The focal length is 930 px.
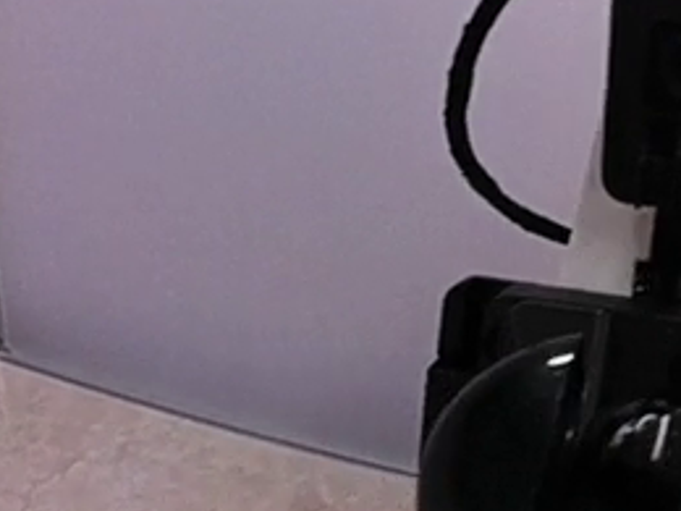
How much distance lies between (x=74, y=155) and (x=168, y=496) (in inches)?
12.77

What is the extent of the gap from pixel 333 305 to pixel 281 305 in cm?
4.8

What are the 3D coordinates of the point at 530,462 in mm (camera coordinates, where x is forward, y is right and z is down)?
(119, 25, 28)

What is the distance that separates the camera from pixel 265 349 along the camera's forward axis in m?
0.79

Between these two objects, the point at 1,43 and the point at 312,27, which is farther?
the point at 1,43

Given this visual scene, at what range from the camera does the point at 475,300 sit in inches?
8.21

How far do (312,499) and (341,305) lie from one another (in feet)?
0.54

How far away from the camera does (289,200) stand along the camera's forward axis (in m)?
0.74

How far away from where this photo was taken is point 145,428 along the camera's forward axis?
2.439ft

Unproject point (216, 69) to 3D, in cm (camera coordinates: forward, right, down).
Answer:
(72.6, -10.1, -14.7)

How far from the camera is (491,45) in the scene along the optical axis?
0.63m

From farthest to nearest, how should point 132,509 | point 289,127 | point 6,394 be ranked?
point 6,394
point 289,127
point 132,509

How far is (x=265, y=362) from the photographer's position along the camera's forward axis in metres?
0.80

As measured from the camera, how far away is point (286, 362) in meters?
0.79

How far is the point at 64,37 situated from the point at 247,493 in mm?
416

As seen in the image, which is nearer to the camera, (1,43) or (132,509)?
(132,509)

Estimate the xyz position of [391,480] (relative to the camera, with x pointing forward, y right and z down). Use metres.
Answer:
(0.685, 0.036, 0.170)

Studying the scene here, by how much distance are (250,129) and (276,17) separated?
3.68 inches

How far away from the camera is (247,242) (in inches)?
30.16

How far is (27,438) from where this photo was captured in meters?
0.72

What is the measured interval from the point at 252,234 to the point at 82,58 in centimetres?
21.6

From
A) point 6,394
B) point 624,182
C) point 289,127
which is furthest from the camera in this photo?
point 6,394

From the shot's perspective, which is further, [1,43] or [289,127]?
[1,43]
